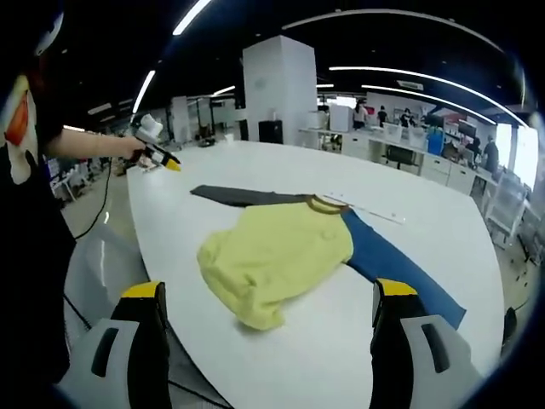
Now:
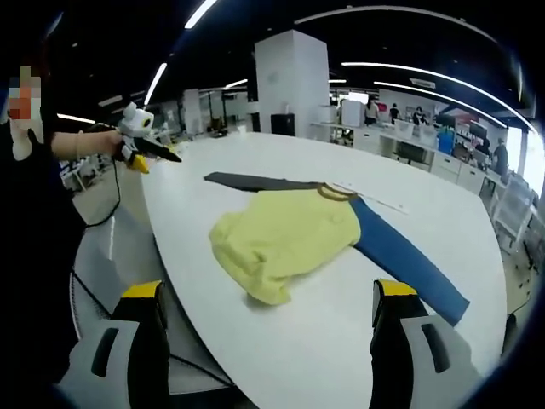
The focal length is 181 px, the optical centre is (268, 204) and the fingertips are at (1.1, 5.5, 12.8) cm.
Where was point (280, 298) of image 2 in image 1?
[273, 323]
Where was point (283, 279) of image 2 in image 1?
[275, 303]
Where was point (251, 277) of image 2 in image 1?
[241, 301]
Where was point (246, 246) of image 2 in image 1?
[235, 268]
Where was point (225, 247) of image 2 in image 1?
[214, 270]
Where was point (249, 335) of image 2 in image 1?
[243, 360]
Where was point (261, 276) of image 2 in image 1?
[252, 301]
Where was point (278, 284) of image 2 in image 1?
[271, 309]
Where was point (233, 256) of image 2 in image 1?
[222, 279]
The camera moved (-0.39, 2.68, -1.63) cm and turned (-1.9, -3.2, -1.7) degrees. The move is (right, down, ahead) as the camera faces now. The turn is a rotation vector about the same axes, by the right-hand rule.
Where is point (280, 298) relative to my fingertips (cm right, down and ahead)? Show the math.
Same point in image 1: (273, 323)
Lens distortion: too large to triangulate
Depth ≈ 25.5 cm
Right of the camera ≈ 1.9 cm
Down from the camera ≈ 14.7 cm
From the fingertips = (right, down, depth) - fingertips = (1.9, 14.7, 25.5) - (1.1, 5.5, 12.8) = (0.8, 9.2, 12.7) cm
Is that point where the fingertips would close? no
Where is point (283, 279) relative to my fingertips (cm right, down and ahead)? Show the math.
Same point in image 1: (275, 303)
Lens distortion: too large to triangulate
Depth ≈ 27.1 cm
Right of the camera ≈ 2.3 cm
Down from the camera ≈ 11.8 cm
From the fingertips = (right, down, depth) - fingertips = (2.3, 11.8, 27.1) - (1.1, 5.5, 12.8) = (1.2, 6.3, 14.3) cm
Is that point where the fingertips would close? no
